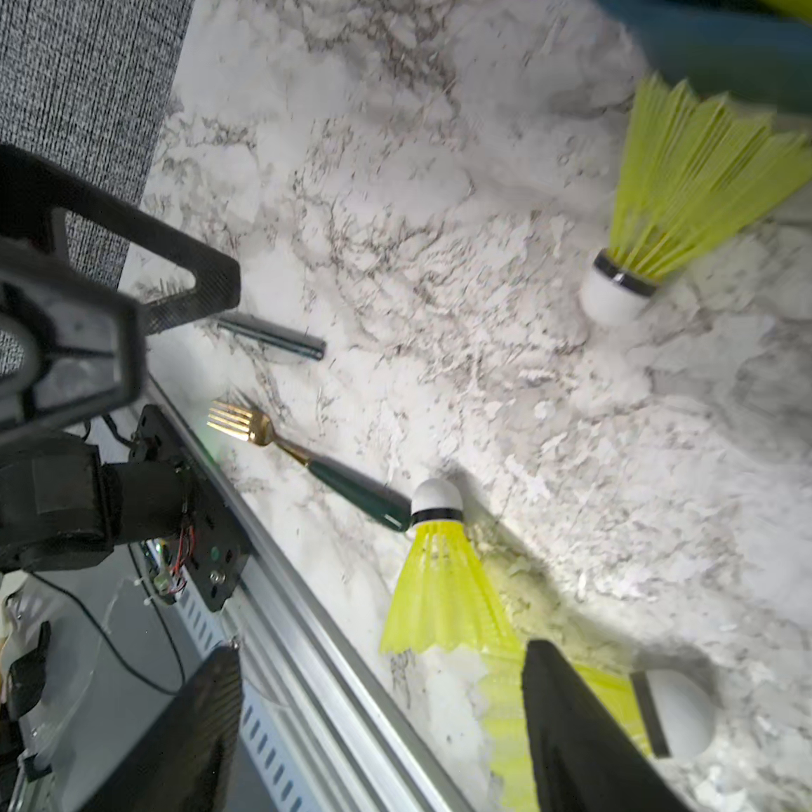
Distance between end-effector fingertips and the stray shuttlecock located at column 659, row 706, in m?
From the fingertips, the distance to the stray shuttlecock located at column 659, row 706 comes to 0.138m.
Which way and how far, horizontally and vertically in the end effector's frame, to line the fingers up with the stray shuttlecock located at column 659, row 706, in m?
The sideways and vertical offset from the gripper's axis to the stray shuttlecock located at column 659, row 706 is 0.102m right and 0.080m down.
